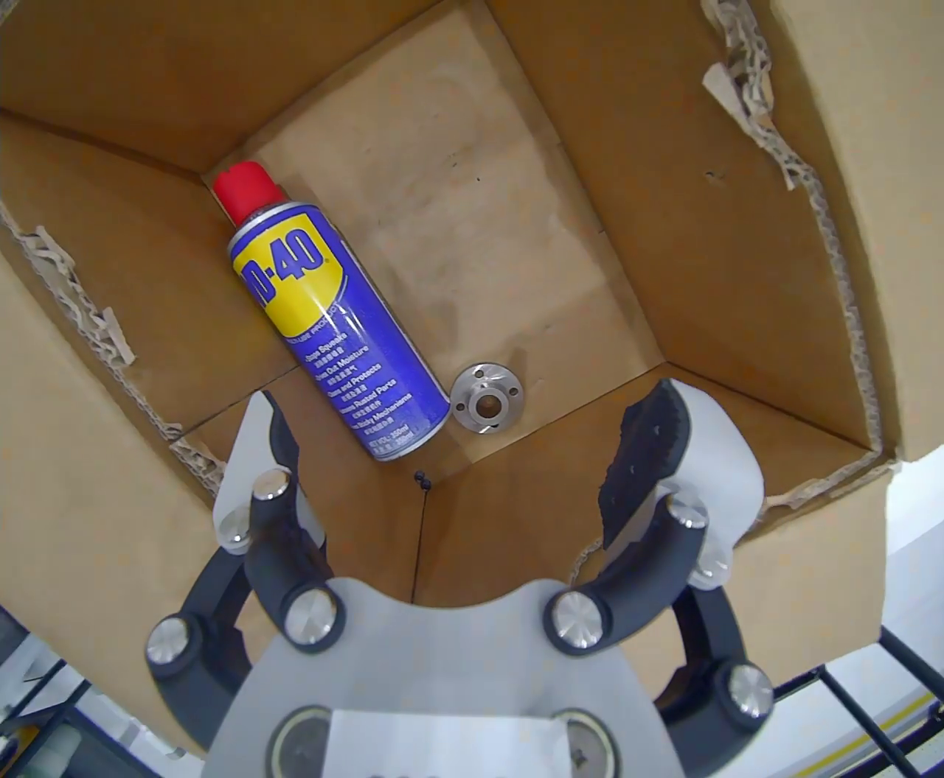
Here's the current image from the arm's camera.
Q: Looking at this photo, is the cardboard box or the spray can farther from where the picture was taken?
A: The cardboard box.
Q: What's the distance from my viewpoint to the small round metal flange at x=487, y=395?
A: 26.5 centimeters.
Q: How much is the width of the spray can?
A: 5.9 centimeters.
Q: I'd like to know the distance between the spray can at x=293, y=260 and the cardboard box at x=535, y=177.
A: 16.2 centimeters.
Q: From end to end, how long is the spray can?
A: 18.8 centimeters.
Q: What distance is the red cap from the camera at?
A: 18.8 centimeters.
